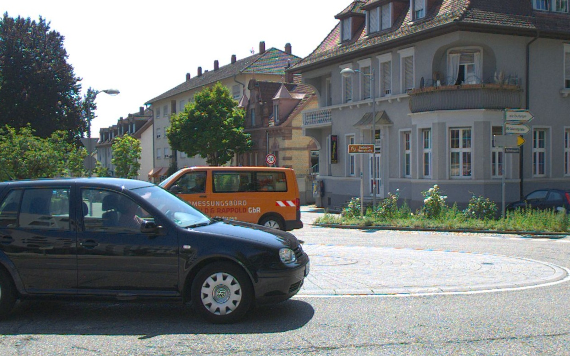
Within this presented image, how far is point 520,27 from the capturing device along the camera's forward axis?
3266 cm

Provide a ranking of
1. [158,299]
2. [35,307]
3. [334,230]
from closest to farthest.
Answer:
1. [158,299]
2. [35,307]
3. [334,230]

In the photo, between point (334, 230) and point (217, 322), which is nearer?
point (217, 322)

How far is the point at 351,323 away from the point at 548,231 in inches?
699

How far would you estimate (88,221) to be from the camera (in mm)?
8589

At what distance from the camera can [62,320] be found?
782cm

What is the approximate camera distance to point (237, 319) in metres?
7.68

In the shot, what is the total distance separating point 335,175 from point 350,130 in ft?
10.1

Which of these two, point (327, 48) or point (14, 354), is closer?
point (14, 354)

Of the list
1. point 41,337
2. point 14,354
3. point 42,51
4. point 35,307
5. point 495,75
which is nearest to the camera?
point 14,354

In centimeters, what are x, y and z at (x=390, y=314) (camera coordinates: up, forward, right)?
(-142, 794, 115)

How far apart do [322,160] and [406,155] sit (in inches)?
425

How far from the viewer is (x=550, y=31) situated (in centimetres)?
3323

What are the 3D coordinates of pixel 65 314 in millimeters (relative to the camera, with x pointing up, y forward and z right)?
(-1431, 8104, -2408)

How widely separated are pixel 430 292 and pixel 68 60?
170 ft

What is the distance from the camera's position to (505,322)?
24.8 feet

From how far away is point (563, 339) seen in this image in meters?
6.85

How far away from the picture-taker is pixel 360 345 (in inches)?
261

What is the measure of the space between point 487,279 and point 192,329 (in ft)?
17.9

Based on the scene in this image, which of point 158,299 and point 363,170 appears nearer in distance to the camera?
point 158,299

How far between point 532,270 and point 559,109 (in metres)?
24.2

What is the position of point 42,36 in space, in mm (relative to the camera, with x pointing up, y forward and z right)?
(10129, 55599, -18147)

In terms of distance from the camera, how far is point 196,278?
24.5ft
